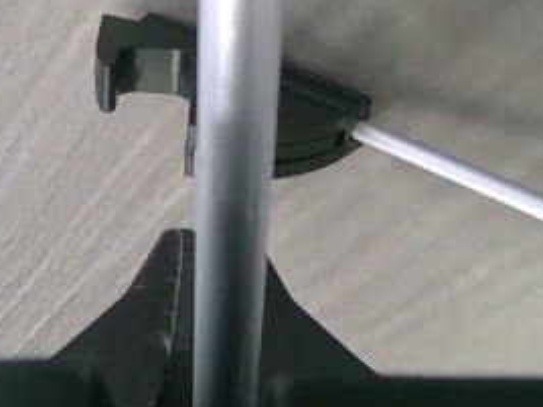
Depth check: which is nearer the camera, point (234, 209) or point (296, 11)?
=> point (234, 209)
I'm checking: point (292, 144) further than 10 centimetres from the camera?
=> yep
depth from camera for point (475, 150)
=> 18.3 centimetres
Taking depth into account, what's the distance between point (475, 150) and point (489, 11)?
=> 3.2 centimetres
